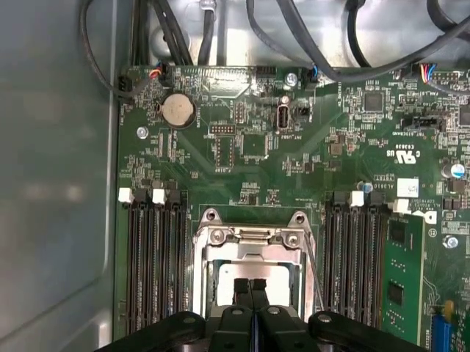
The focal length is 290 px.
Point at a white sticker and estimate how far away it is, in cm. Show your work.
Pixel: (407, 186)
Edges: (396, 188), (418, 188)
Size in the image = 418 - 396 = 22 px
True size ≈ 1.3 cm
Distance = focal length * true size / size in the image = 290 * 1.3 / 22 = 17.1 cm
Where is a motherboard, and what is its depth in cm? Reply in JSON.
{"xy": [253, 169], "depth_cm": 18.4}
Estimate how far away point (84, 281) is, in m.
0.159
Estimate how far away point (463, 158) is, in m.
0.178
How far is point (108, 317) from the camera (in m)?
0.186
